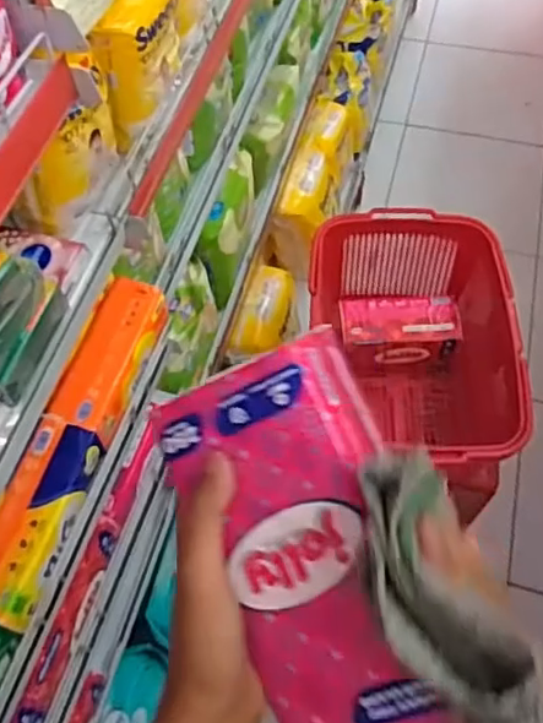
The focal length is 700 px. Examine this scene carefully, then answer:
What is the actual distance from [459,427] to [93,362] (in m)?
0.69

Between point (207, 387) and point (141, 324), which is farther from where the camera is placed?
point (141, 324)

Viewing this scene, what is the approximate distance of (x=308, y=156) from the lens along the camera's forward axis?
1.51m

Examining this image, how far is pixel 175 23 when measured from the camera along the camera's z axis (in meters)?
0.66

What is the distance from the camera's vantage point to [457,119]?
80.21 inches

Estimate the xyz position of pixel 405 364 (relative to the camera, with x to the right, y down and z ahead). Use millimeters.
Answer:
(219, -6, 1211)

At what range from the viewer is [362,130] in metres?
1.68

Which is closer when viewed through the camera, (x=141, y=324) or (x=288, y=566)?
(x=288, y=566)

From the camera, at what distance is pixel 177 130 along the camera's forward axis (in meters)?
0.78

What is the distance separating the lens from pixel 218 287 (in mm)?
1177

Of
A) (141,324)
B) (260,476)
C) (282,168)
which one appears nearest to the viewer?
(260,476)

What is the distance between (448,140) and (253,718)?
75.40 inches

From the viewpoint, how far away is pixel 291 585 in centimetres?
36.6

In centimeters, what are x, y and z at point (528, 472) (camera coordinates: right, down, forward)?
(56.0, 22.5, 165.3)

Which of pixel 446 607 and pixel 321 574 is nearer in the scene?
pixel 446 607

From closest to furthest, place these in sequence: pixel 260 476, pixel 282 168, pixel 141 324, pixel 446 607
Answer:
pixel 446 607 → pixel 260 476 → pixel 141 324 → pixel 282 168

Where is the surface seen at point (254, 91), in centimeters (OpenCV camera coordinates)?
(-3.0, -45.4, 111.1)

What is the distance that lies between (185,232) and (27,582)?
0.49 metres

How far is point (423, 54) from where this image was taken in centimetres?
215.7

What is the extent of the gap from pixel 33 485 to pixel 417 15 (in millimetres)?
2093

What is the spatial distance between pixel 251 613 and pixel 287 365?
12.4 centimetres

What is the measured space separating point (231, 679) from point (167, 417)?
12.5 cm

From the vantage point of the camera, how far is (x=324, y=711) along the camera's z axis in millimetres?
366
